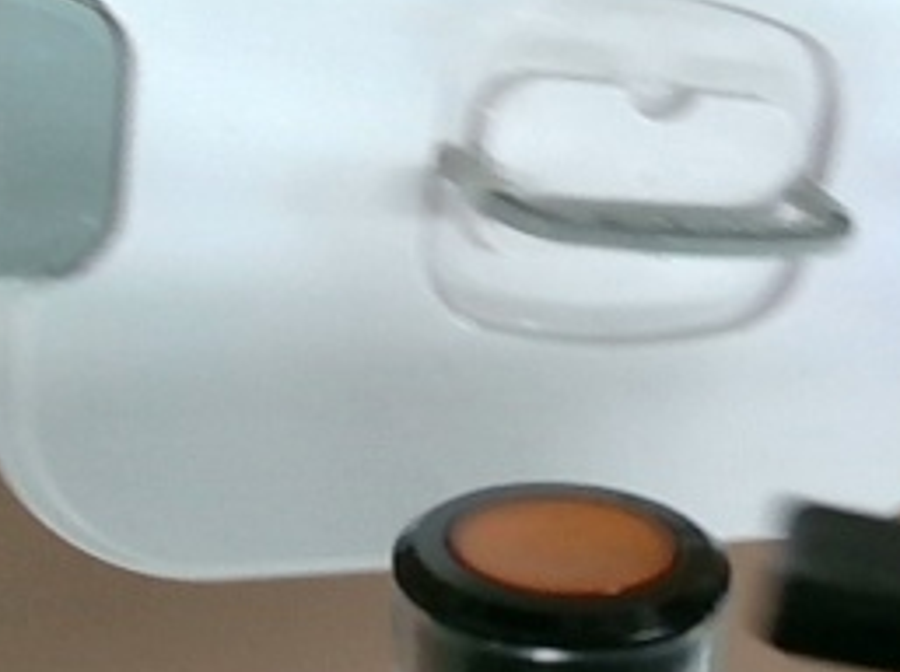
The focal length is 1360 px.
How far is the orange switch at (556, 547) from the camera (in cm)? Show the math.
Real size ≈ 2.4 cm
Edges: (453, 547), (677, 547)
Size in the image = 677 − 453 = 224 px
Depth = focal length × real size / size in the image = 1360 × 2.4 / 224 = 14.6 cm
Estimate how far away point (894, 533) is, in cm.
23.2
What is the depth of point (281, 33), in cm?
30.9
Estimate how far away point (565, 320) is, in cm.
37.3
